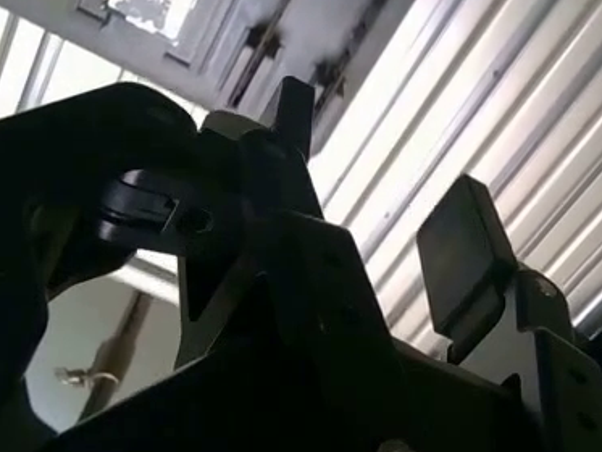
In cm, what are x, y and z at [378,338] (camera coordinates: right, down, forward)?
(1.0, 1.4, 7.9)

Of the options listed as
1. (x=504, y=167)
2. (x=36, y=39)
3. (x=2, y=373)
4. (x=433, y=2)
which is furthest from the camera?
(x=504, y=167)

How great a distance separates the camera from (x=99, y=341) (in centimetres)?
57.7

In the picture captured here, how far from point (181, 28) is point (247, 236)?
218mm

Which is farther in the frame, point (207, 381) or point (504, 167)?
point (504, 167)

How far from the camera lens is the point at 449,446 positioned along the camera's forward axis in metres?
0.069

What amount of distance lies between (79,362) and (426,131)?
38.3 centimetres

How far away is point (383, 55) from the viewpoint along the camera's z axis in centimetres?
30.6

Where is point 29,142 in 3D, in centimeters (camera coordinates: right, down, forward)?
(-3.7, -1.2, 9.1)

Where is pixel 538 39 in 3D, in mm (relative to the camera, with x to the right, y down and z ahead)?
(115, -91, 296)

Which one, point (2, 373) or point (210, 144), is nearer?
point (2, 373)

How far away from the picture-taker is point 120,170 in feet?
0.309

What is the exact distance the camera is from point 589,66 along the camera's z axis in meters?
0.302

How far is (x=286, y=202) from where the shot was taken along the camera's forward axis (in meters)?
0.107

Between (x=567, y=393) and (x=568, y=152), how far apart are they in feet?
0.898

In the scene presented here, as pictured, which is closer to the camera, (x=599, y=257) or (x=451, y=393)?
(x=451, y=393)

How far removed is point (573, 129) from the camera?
1.054 feet

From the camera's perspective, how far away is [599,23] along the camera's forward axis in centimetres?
29.0

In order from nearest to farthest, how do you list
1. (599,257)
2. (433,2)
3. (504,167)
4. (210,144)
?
(210,144), (433,2), (504,167), (599,257)

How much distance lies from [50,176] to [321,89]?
0.228 metres

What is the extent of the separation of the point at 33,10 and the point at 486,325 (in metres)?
0.268

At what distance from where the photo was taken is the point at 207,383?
0.245ft

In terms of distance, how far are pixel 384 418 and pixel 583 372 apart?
3.9cm
